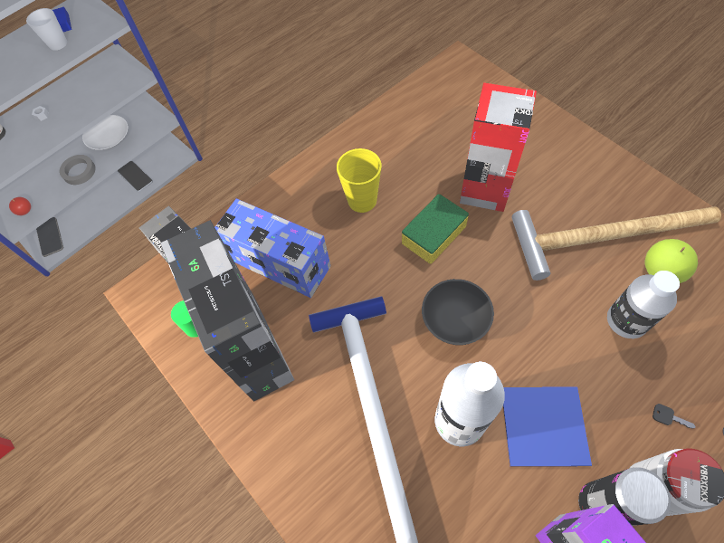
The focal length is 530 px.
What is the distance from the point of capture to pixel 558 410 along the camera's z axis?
0.705 m

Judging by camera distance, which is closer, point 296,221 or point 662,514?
point 662,514

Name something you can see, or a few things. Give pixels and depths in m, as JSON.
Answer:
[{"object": "box", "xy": [496, 145], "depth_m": 0.729}, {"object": "can", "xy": [629, 495], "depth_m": 0.536}, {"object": "sponge", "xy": [434, 228], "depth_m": 0.806}, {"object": "hammer", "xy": [371, 406], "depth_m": 0.701}]

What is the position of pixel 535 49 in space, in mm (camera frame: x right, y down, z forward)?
(736, -943, 2260)

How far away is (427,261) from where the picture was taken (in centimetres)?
82.0

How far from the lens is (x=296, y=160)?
931 millimetres

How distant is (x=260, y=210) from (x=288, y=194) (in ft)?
0.437

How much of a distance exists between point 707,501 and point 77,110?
6.044 ft

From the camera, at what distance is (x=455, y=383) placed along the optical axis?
0.565 meters

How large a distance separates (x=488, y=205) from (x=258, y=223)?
36.4cm

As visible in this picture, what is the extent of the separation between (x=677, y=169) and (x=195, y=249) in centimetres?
191.5

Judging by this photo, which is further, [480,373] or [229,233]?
[229,233]

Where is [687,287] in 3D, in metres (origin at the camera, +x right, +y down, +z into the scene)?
(0.476, 0.023, 0.779)

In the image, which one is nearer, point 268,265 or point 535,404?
point 535,404

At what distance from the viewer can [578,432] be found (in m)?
0.690

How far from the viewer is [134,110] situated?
6.354ft

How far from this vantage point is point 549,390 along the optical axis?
717 mm

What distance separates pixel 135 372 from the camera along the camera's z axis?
1.700m
